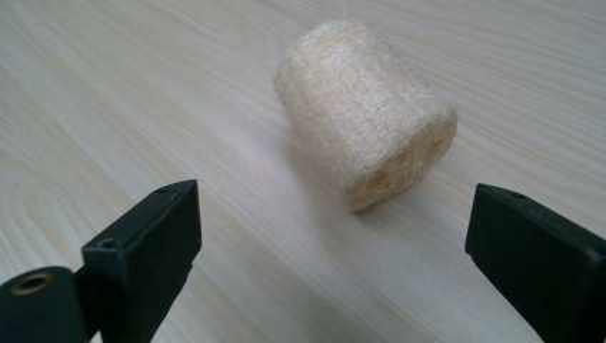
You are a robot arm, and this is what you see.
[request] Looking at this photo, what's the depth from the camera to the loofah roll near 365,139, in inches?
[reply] Approx. 4.6 inches
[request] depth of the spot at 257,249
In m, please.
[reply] Approx. 0.149 meters
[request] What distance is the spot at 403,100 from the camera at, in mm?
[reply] Approx. 116 millimeters
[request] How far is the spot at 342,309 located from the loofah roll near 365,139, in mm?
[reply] Approx. 74 millimeters
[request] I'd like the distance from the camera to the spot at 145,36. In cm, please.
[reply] Approx. 23.8 centimeters
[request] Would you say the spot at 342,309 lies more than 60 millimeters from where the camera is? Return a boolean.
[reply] True
